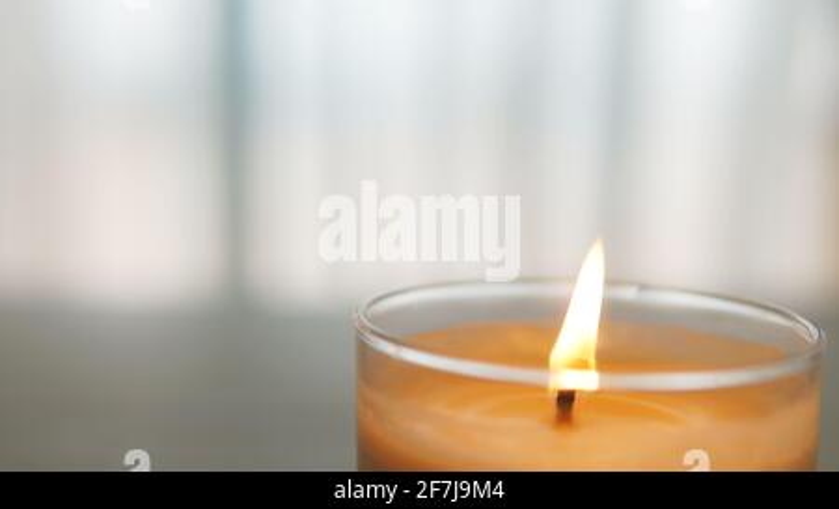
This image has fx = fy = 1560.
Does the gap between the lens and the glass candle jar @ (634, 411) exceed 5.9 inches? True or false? true
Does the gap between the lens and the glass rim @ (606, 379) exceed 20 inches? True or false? false
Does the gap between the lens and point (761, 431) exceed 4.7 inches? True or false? true
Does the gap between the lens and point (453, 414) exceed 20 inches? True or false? false
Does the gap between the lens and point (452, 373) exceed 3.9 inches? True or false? true
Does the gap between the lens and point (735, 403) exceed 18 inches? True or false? false
